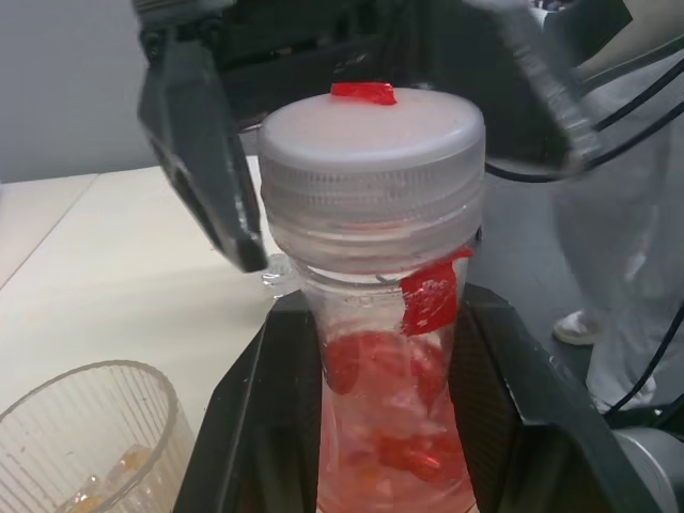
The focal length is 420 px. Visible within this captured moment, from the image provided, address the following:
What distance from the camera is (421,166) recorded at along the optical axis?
0.06 metres

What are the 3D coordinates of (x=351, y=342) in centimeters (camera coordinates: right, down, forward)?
(0.2, 1.5, 7.3)

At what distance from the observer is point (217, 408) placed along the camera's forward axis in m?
0.06

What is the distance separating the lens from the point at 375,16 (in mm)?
102

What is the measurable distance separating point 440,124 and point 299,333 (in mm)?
39

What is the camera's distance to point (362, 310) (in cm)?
6.8

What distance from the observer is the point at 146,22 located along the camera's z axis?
0.09m

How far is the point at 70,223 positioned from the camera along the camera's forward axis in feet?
1.58

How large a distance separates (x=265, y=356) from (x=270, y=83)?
73mm

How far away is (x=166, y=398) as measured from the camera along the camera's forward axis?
164 mm

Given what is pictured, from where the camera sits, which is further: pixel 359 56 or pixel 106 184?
pixel 106 184

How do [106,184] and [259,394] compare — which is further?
[106,184]

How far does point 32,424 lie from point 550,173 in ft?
0.65

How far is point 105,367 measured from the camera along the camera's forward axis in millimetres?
172

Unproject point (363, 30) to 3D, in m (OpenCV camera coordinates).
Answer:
(0.006, -0.055, 0.103)

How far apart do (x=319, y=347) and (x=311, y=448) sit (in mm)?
18

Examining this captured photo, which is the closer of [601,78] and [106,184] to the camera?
[601,78]

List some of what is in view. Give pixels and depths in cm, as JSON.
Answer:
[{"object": "white cap", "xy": [371, 135], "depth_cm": 6.0}, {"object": "juice bottle", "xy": [391, 429], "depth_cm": 8.1}]
